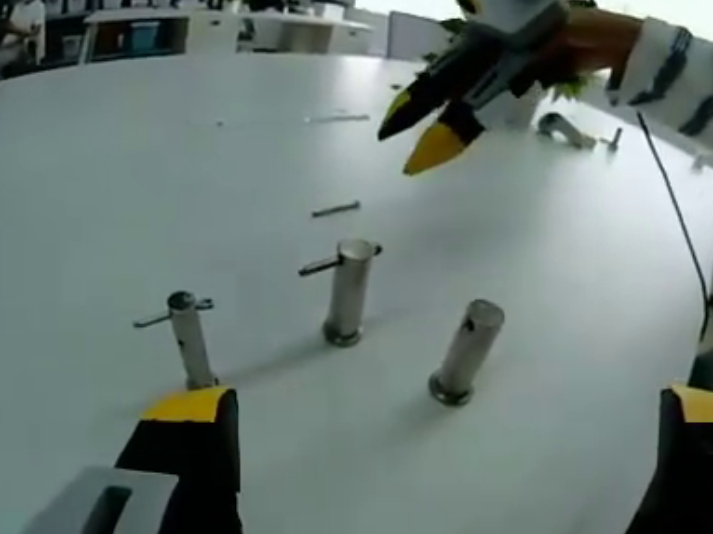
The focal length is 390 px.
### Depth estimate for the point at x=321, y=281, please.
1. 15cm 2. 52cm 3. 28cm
3.

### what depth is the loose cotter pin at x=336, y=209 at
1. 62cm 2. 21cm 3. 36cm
3.

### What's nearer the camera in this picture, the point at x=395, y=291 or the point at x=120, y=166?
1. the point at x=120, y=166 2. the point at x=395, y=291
2.

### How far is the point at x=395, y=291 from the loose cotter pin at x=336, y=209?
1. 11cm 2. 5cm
1.

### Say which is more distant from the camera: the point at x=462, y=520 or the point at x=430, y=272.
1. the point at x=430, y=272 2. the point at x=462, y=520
1.

